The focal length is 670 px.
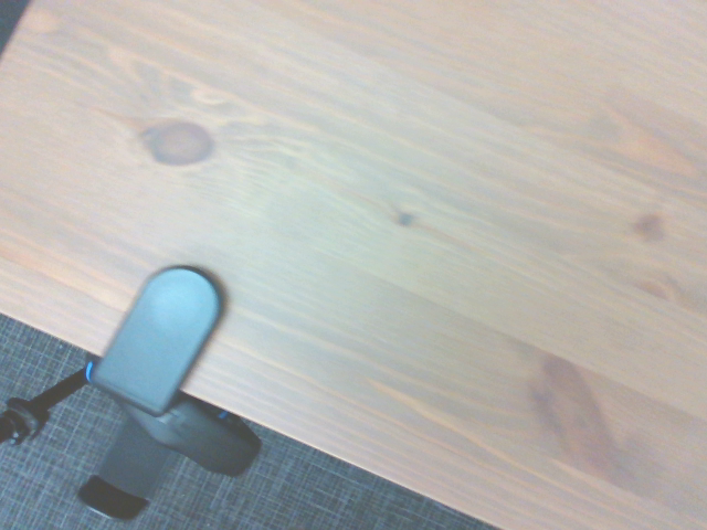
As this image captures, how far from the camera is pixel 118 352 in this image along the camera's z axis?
0.31m

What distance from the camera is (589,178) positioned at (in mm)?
315

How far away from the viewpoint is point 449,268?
0.31 metres

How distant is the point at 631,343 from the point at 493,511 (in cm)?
10.1

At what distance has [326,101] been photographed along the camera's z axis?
31.6 cm

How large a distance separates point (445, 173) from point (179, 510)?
34.54 inches

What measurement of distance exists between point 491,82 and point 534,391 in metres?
0.14

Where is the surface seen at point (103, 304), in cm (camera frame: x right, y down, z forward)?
(-11.8, 2.1, 31.7)

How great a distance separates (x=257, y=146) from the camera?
0.32 m

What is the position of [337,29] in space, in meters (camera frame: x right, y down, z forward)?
(-0.008, -0.108, 0.316)

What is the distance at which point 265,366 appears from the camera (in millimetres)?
313

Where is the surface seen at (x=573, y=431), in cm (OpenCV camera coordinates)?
(10.2, 8.0, 31.4)

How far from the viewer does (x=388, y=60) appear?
31.6 centimetres

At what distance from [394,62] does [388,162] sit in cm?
4.7

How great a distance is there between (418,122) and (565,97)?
69 millimetres

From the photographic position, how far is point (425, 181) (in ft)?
1.02

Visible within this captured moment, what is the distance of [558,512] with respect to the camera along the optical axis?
315 millimetres

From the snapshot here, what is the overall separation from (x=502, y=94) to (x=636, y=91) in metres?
0.06
